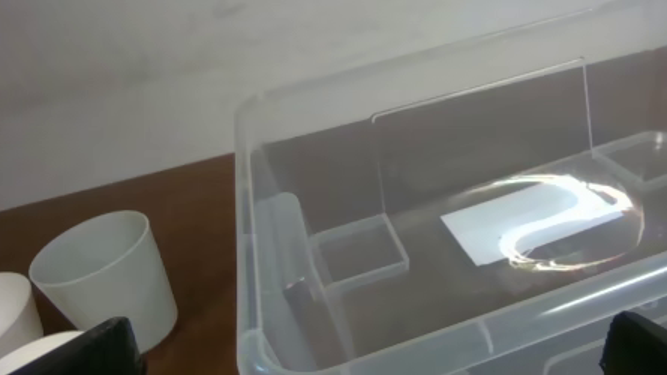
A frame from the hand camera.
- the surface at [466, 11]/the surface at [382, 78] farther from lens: The surface at [466, 11]
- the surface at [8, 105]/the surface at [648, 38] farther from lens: The surface at [8, 105]
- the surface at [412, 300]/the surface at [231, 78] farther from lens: The surface at [231, 78]
